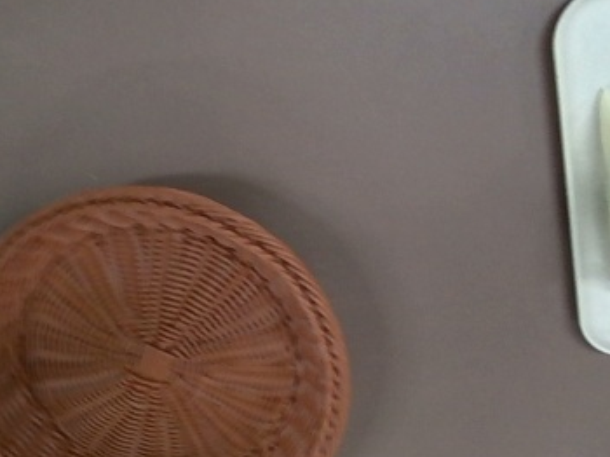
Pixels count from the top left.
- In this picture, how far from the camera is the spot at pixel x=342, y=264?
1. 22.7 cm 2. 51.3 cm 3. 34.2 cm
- 2
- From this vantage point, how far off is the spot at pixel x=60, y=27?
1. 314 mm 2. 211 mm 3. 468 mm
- 3
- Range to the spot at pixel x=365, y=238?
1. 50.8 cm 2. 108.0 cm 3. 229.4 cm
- 1
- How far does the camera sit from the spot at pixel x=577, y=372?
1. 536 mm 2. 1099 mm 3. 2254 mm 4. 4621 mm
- 1
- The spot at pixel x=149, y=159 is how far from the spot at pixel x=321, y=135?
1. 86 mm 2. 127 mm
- 2
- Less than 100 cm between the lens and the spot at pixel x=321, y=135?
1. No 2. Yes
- 2
